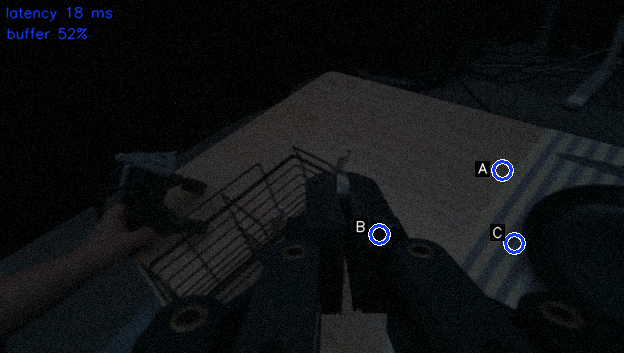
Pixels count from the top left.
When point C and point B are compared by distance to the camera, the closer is point B.
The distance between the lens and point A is 18.8 inches.
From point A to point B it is 19.0 inches.
